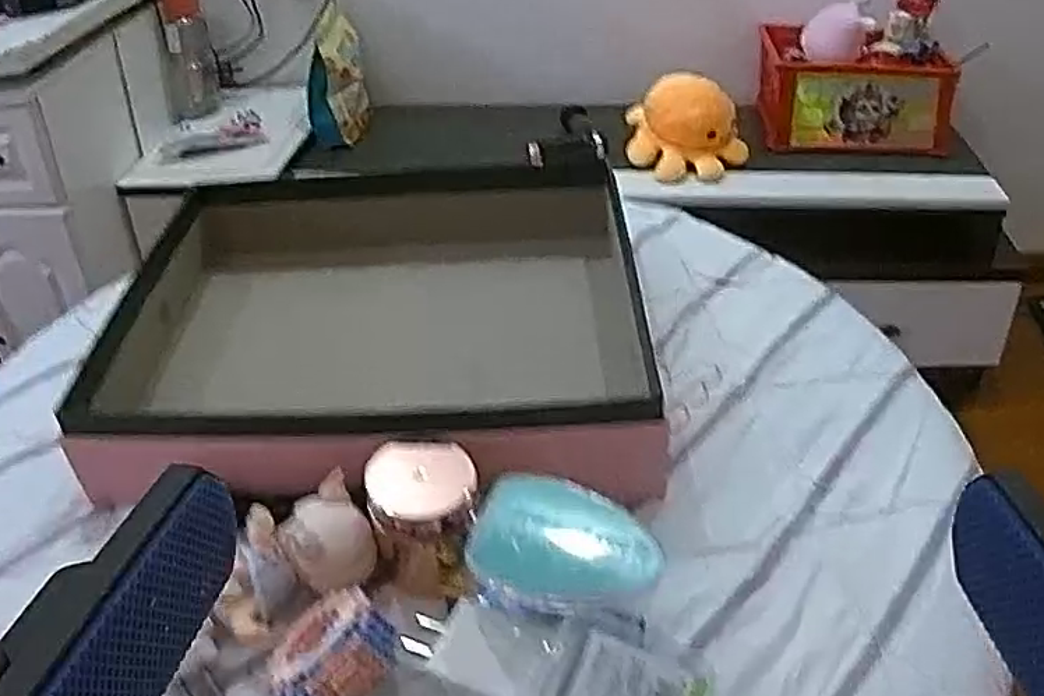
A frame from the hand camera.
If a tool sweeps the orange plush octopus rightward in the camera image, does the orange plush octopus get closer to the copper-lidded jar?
no
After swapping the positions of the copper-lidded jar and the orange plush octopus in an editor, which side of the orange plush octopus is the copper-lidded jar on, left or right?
right
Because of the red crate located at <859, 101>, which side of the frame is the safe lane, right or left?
left
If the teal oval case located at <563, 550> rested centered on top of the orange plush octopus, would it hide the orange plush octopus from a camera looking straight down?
no
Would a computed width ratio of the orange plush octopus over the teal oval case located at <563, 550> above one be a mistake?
no
